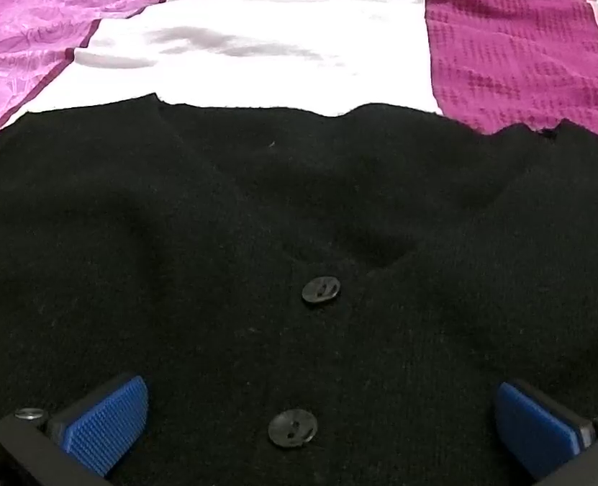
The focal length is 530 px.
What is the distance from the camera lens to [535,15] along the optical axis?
1.585 feet

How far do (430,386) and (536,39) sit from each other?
17.33 inches

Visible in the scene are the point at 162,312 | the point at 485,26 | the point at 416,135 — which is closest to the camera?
the point at 162,312

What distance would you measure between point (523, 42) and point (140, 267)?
392 mm

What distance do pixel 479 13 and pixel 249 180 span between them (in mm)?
394

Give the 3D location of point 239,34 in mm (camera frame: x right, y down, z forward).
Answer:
(-49, -167, 412)

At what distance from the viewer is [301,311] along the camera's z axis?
0.556 ft

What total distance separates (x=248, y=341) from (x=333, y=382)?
29mm

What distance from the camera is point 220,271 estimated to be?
0.185 metres

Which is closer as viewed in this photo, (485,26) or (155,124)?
(155,124)

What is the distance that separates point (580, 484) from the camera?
66mm

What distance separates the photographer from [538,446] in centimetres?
9.8

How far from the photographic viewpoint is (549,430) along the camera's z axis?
9.5 centimetres

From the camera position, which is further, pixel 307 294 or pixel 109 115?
pixel 109 115

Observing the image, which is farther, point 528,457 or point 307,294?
point 307,294

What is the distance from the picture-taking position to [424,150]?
0.247m

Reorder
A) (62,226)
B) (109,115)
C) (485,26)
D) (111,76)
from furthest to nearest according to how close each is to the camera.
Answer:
(485,26) → (111,76) → (109,115) → (62,226)

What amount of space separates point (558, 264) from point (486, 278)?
1.22 inches

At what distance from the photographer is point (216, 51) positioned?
408 millimetres

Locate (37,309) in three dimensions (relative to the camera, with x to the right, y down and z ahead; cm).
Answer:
(-8.8, 2.2, 16.6)

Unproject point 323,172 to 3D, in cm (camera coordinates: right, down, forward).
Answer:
(1.0, -3.0, 23.1)

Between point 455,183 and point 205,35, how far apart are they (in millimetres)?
278

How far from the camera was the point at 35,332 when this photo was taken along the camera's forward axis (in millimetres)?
159
